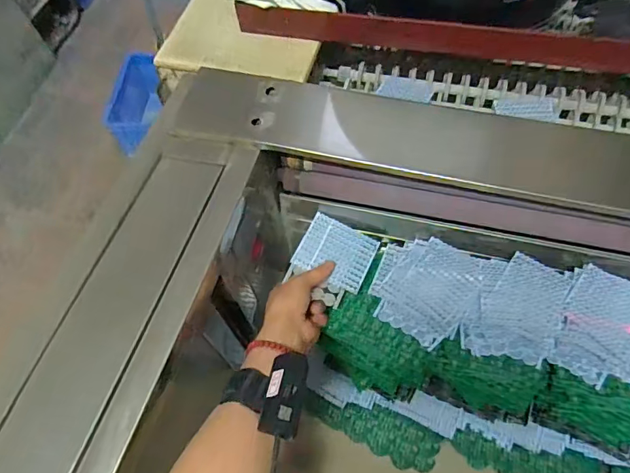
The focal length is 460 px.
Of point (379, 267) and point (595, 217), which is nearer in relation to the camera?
point (595, 217)

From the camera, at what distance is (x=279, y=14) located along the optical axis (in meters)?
0.576

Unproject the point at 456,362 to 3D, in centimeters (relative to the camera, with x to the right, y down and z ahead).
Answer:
(16.4, 14.6, 52.1)

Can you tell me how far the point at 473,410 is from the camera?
570 millimetres

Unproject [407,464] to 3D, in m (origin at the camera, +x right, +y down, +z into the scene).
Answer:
(0.121, 0.296, 0.582)

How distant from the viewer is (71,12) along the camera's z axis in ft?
7.772

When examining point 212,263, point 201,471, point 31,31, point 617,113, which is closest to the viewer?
point 201,471

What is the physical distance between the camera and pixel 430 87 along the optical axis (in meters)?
0.619

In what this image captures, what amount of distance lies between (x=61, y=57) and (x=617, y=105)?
258.4 cm

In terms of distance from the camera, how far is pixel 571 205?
1.661 ft

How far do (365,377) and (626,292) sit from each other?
0.312 metres

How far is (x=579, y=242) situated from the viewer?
1.673ft

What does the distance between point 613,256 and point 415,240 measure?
0.232 meters

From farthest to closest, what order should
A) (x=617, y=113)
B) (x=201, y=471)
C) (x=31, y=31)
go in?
(x=31, y=31) → (x=617, y=113) → (x=201, y=471)

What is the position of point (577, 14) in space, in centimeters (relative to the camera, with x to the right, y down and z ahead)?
(32.0, -27.0, 56.0)

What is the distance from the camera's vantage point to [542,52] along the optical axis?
0.637m

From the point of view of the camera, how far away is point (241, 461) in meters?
0.364

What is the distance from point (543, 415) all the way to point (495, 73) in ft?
1.487

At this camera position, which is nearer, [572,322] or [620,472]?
[572,322]

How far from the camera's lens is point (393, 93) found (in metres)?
0.614

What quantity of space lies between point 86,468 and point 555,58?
2.358 ft

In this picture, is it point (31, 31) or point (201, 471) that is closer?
point (201, 471)

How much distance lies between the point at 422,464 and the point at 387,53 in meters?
0.564
